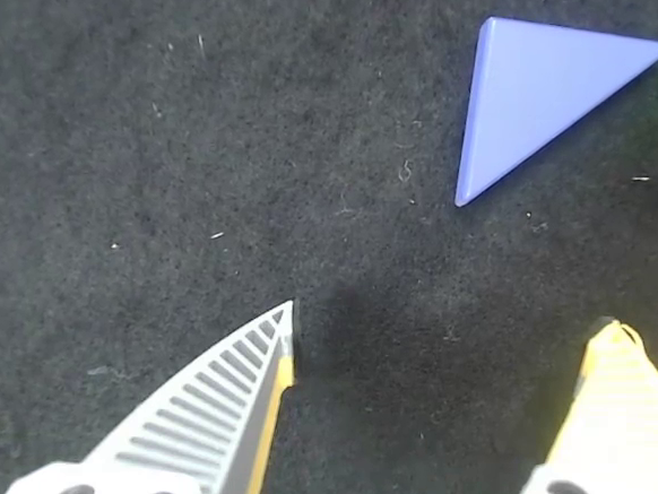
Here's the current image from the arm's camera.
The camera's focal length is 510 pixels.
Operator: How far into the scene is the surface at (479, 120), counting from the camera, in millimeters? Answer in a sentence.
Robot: The distance from the camera to the surface at (479, 120) is 130 mm.
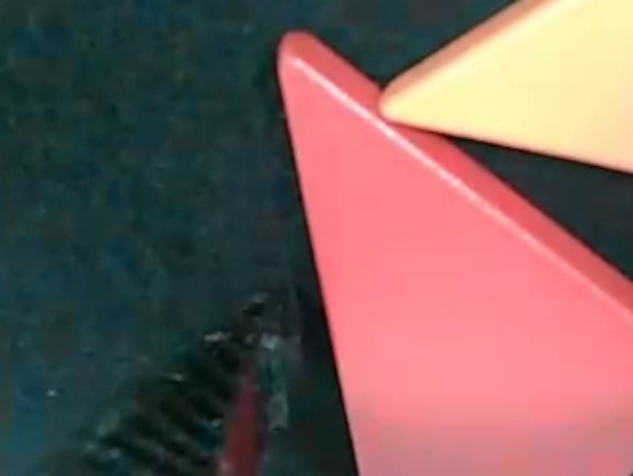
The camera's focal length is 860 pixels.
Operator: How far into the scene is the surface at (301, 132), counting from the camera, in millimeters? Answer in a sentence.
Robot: The distance from the camera to the surface at (301, 132) is 101 mm.
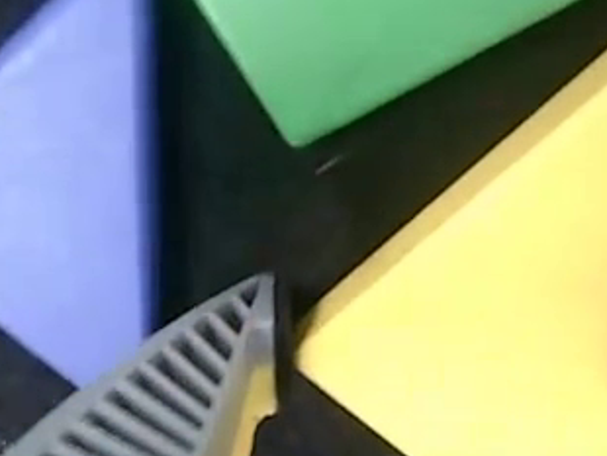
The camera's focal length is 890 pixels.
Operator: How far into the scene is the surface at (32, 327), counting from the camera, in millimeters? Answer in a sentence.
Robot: The distance from the camera to the surface at (32, 327) is 112 mm.
